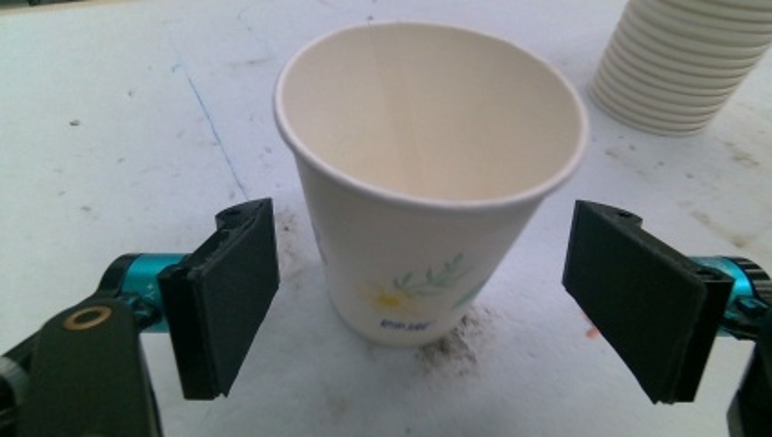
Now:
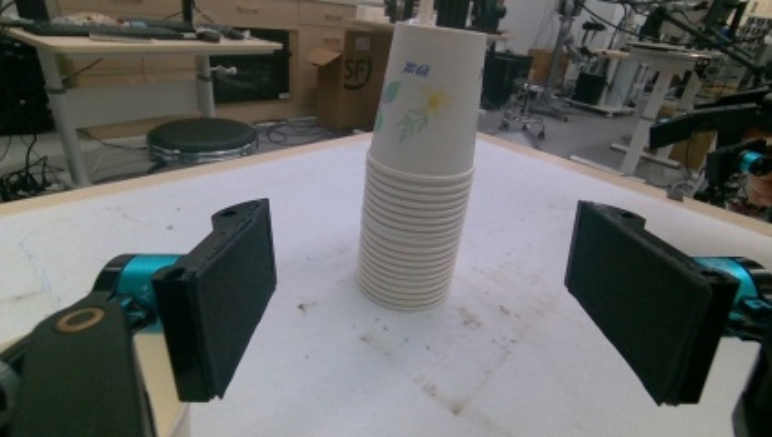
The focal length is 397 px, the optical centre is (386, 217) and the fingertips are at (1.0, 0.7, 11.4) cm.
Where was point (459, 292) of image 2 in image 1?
[723, 126]
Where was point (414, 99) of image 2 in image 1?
out of view
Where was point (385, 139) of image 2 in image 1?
out of view
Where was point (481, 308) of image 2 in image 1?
[755, 147]
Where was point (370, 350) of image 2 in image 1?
[619, 165]
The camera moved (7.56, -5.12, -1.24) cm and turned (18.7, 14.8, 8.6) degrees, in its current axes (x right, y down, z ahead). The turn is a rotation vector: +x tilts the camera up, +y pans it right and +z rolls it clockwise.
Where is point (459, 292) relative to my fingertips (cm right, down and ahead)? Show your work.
Match in image 1: (723, 126)
Lens distortion: small
Without the rotation = (723, 126) rotated by (-18.7, -14.8, -8.6) degrees = (563, 227)
Shift in x = 563 - 459 = 104 px
Pixels from centre = 563 - 386 = 177 px
Depth = (focal length * move right - pixels from centre * move ahead) / shift = (397 * 7.56 - 177 * (-1.24)) / 104 = (3001.32 - (-219.48)) / 104 = 3220.8 / 104 = 31.0 cm
Right of the camera = (x - centre x) * depth / focal length = (459 - 386) * 31.0 / 397 = 5.7 cm
Down from the camera = (y - centre y) * depth / focal length = (292 - 217) * 31.0 / 397 = 5.9 cm
From the fingertips = (right, down, depth) - fingertips = (5.7, 5.9, 31.0) - (1.0, 0.7, 11.4) = (4.7, 5.2, 19.6) cm
Between the fingers? no
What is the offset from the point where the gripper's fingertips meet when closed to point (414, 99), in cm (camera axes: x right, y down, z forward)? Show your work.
Match in image 1: out of view, so can't triangulate
Depth by eye: about 21.9 cm
Right of the camera = (x - centre x) * depth / focal length = (414 - 386) * 21.9 / 397 = 1.5 cm
Down from the camera = (y - centre y) * depth / focal length = (99 - 217) * 21.9 / 397 = -6.5 cm
From the fingertips = (right, down, depth) - fingertips = (1.5, -6.5, 21.9) - (1.0, 0.7, 11.4) = (0.5, -7.2, 10.5) cm
Between the fingers? no
